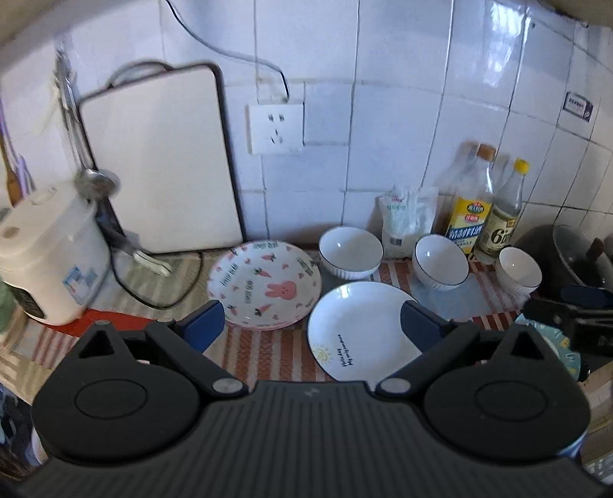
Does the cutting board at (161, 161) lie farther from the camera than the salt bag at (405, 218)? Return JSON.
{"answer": false}
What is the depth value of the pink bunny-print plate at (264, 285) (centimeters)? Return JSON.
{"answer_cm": 50.7}
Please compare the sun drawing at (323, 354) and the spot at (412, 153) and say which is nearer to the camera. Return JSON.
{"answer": "sun drawing at (323, 354)"}
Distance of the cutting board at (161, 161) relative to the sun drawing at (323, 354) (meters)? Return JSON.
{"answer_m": 0.418}
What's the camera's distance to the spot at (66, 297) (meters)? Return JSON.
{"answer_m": 0.369}
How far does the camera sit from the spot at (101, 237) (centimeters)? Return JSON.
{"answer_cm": 49.8}
